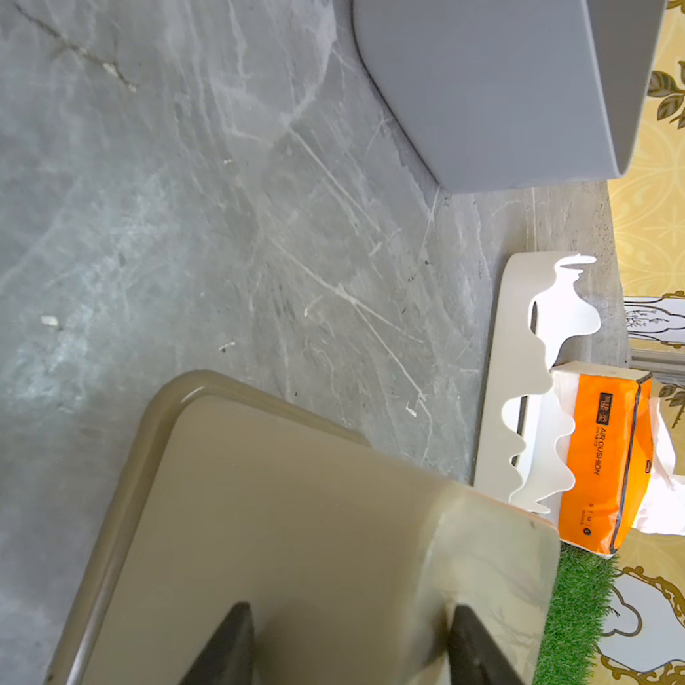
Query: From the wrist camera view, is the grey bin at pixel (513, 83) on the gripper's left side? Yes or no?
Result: no
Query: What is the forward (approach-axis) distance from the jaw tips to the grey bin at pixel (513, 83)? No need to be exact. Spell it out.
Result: five inches
